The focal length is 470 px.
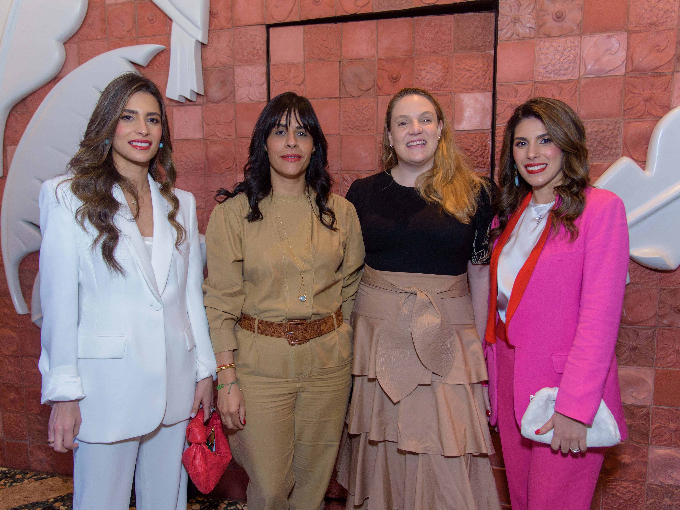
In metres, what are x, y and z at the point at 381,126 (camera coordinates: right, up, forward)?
(0.19, 0.61, 2.25)

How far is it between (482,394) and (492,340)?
0.68 feet

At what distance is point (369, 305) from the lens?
1866 millimetres

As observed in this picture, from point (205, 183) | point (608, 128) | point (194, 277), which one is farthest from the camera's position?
point (205, 183)

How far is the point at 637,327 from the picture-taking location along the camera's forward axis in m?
2.13

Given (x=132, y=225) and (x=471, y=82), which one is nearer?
(x=132, y=225)

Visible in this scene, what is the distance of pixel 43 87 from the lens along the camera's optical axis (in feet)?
8.11

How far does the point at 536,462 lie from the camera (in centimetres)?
159

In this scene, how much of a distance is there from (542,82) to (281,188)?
1212 millimetres

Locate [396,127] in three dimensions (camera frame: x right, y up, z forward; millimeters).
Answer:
(221, 505, 1880)

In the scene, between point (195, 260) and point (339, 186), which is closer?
point (195, 260)

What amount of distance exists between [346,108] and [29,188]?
1.73 metres

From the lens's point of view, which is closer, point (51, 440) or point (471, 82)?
point (51, 440)

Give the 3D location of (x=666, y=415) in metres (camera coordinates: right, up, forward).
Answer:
(1.46, -0.72, 2.17)

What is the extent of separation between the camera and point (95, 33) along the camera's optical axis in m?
2.40

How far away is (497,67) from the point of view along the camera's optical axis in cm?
208

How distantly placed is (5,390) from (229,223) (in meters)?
2.07

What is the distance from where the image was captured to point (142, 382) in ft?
4.88

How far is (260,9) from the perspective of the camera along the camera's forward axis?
225 centimetres

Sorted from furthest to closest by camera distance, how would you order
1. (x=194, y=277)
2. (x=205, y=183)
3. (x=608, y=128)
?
(x=205, y=183), (x=608, y=128), (x=194, y=277)

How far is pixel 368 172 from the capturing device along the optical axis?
2295 mm

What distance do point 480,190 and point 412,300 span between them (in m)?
0.53

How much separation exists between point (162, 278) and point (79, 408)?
0.47 m
